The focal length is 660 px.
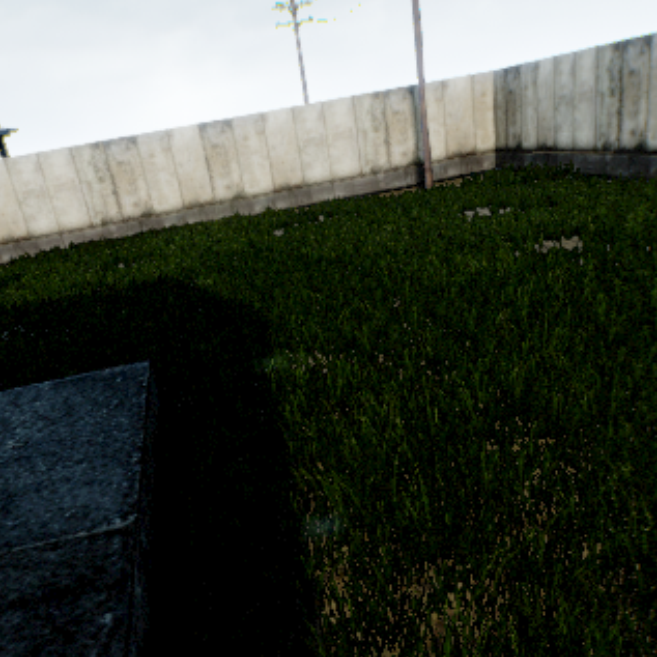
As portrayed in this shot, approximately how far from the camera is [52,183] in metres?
26.0

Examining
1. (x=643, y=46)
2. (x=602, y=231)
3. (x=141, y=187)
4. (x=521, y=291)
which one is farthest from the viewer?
(x=141, y=187)

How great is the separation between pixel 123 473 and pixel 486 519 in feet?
10.1

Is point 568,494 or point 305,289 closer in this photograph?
point 568,494

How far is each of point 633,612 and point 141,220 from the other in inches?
1002

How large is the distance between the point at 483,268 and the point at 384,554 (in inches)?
310

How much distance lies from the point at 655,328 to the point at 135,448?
6.27 meters

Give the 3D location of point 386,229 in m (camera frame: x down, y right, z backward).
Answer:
(-2.42, 1.45, -17.75)

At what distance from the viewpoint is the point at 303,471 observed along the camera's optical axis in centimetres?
574

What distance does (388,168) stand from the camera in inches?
1131

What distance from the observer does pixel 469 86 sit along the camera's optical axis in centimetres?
2867

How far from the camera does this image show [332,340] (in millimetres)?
9904

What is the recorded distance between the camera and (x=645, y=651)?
143 inches

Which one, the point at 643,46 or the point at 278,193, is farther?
the point at 278,193

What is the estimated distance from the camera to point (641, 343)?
25.6ft

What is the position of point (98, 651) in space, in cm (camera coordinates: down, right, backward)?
(184, -131, -348)

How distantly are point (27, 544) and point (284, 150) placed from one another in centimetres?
2441

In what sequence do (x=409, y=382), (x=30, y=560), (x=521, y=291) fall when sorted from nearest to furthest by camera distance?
(x=30, y=560) < (x=409, y=382) < (x=521, y=291)

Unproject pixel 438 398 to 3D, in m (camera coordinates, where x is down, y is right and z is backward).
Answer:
(0.81, 1.20, -7.35)

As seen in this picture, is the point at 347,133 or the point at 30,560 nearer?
the point at 30,560

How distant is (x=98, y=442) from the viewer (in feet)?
20.9

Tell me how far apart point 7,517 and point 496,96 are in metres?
27.4

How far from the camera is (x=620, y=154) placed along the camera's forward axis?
21464 millimetres
